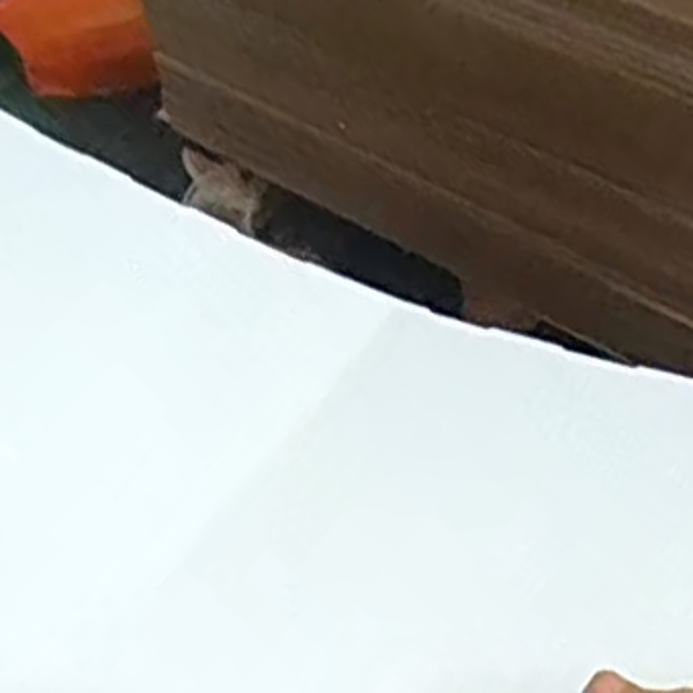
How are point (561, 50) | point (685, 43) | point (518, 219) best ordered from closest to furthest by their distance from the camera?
point (685, 43) → point (561, 50) → point (518, 219)

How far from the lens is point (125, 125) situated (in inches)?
55.13

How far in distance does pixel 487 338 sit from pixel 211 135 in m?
0.575

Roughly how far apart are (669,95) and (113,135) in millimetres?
766

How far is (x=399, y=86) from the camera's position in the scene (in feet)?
3.304

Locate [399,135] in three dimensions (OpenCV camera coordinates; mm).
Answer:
(44, -175, 1047)

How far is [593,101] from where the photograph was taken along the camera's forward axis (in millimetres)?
860

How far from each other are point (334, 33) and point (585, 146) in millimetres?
245

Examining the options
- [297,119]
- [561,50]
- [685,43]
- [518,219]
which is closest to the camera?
[685,43]

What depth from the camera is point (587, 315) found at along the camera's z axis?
3.348 feet

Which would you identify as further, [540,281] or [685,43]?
[540,281]

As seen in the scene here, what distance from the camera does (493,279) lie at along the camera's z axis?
1.073m

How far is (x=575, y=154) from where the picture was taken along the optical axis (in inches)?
35.81

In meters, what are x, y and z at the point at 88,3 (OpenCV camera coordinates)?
(-0.275, -0.367, 1.356)

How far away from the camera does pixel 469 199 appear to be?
1.033m

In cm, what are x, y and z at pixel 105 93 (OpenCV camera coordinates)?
(-26.4, -27.8, 139.9)

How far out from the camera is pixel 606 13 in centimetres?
78.9

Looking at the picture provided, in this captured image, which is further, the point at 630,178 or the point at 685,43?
the point at 630,178

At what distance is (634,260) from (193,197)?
52.8 cm

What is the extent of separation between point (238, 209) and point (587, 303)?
0.420 metres

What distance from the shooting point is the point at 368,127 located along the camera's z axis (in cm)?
106.7

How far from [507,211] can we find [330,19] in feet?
0.690

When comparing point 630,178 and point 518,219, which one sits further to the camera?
point 518,219
